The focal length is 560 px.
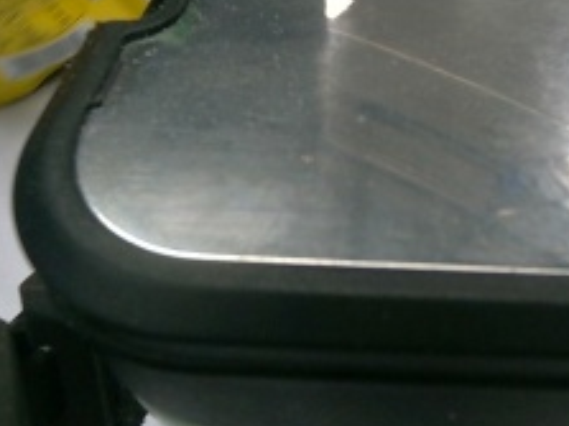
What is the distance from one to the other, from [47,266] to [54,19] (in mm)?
151

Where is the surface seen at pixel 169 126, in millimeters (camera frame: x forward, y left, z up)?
(74, 15, 11)

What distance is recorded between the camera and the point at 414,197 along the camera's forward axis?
0.209 ft

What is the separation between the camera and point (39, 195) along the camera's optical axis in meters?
0.070

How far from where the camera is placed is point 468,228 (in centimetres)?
6.1

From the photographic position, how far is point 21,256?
0.182 metres

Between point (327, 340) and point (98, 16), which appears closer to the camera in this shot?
point (327, 340)

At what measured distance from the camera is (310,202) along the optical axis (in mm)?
65

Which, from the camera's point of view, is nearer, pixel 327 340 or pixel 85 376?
pixel 327 340

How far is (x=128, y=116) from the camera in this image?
0.076 metres

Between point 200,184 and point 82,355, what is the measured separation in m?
0.030

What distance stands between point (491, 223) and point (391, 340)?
17 mm

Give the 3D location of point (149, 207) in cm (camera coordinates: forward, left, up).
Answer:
(6.8, 1.5, 0.1)

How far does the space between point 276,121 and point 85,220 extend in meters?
0.025

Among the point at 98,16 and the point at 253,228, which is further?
the point at 98,16

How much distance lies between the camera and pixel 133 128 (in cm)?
7.5

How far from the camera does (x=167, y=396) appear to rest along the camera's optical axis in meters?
0.074

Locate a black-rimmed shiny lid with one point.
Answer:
(470, 100)
